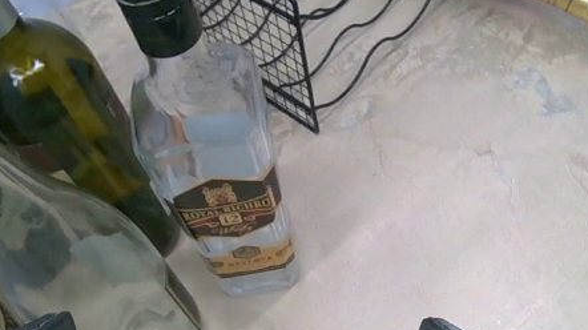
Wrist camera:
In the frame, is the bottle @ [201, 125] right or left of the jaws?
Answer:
Left.
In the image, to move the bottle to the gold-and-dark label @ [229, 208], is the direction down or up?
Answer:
Down.
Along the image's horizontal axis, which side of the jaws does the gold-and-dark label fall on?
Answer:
Left.
